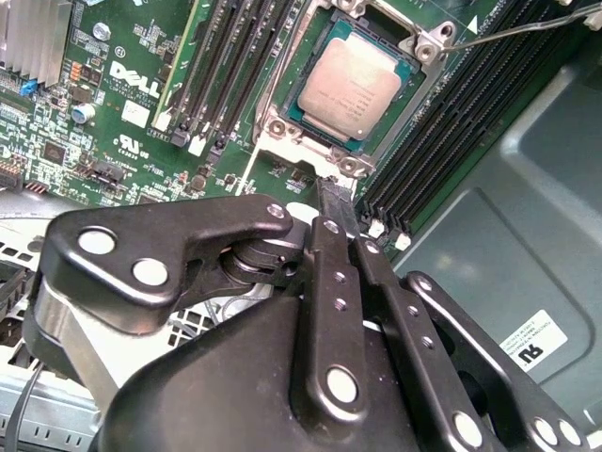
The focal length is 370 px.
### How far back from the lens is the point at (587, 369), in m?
Around 0.125 m.

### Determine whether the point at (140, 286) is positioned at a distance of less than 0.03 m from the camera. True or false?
False.

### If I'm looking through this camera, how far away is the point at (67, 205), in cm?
Around 25.2 cm.

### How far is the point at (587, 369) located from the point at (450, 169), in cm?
Around 12.7 cm.

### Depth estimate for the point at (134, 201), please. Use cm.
Around 23.5 cm.

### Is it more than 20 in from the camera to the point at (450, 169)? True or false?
False.

